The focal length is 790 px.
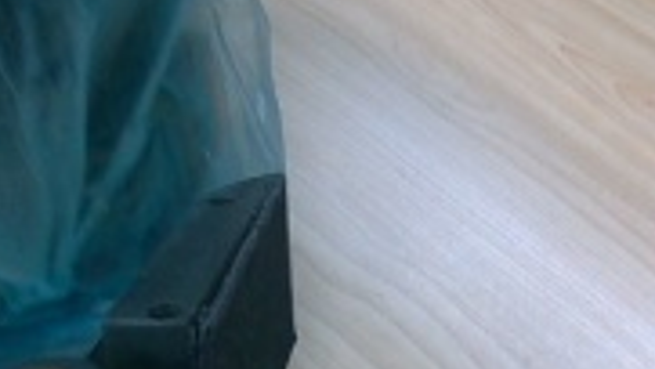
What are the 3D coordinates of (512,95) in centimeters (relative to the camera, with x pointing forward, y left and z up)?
(40.2, -9.7, 4.6)

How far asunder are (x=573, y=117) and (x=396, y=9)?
0.123 metres

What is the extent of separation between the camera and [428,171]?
1.243 ft

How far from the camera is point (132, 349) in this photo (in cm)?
7.0

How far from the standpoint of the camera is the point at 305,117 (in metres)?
0.405

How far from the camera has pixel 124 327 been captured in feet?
0.230

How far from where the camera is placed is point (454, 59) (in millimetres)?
420

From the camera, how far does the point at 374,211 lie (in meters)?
0.368

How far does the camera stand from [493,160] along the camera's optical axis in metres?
0.379

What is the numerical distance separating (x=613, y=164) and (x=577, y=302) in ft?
0.261

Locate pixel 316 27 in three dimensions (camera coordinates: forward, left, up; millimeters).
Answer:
(443, 5, 88)

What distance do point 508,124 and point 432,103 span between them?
0.135ft

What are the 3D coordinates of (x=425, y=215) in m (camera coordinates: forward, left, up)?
(0.364, -0.046, -0.014)

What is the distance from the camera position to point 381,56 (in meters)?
0.427

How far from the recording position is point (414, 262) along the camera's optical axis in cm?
35.0
